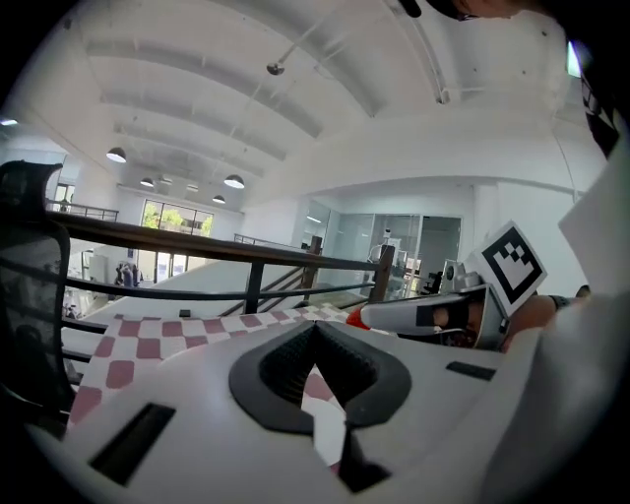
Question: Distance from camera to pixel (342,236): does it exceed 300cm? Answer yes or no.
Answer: Yes

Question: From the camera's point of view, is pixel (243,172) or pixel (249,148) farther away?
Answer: Pixel (243,172)

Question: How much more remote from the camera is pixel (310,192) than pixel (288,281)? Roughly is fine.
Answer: 53cm

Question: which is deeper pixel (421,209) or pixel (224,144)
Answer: Pixel (224,144)

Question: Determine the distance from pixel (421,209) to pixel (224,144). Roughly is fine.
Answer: 585cm

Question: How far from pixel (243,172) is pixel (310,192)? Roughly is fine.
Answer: 380cm

